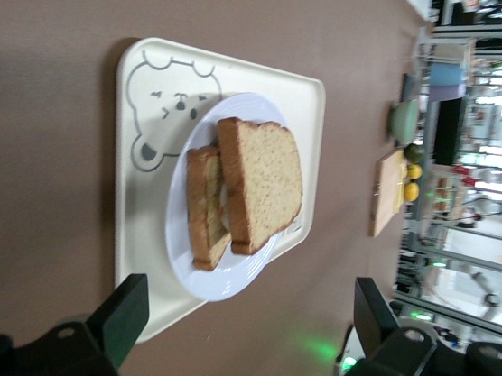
Tell me whether the jaws would still fall short of the plate at (237, 271) once pushed 10 cm along their axis. Write 1 for yes and 0 for no.
1
distance from fingertips to the slice at (260, 159)?
17 cm
The plate at (237, 271) is to the right of the end effector, true? Write 1 for yes and 0 for no.
0
